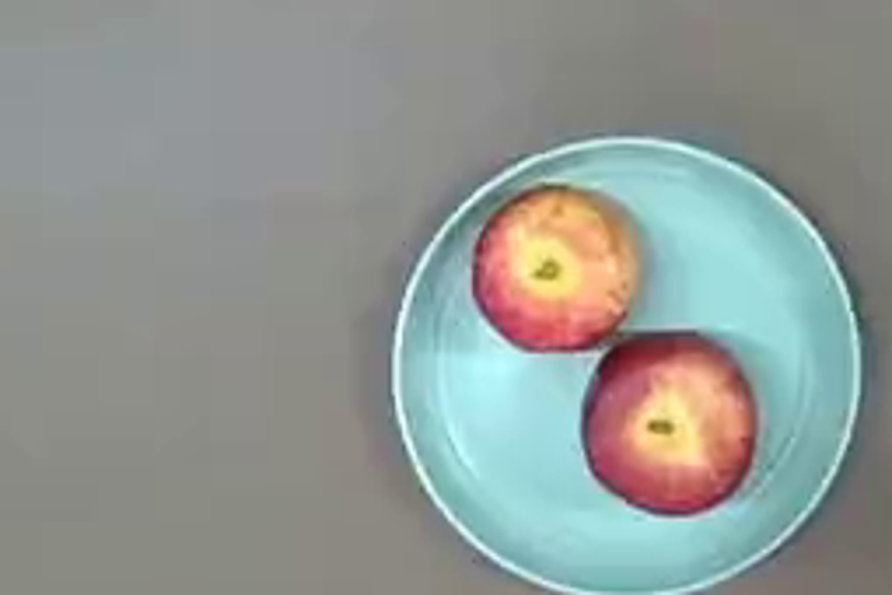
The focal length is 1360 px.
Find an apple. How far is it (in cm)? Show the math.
Position in the image: (666, 404)
Endpoints: (669, 334), (669, 512)
Span in the image = 512 - 334 = 178 px
Physical span ~ 7.1 cm
Distance = focal length * physical span / span in the image = 1360 * 7.1 / 178 = 54.2 cm
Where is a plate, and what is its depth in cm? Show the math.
Position in the image: (743, 267)
Endpoints: (393, 369), (858, 369)
Span in the image = 858 - 393 = 465 px
Physical span ~ 19.9 cm
Distance = focal length * physical span / span in the image = 1360 * 19.9 / 465 = 58.2 cm
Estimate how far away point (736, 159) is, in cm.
59.2
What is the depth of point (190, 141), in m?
0.599
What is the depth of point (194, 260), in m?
0.606
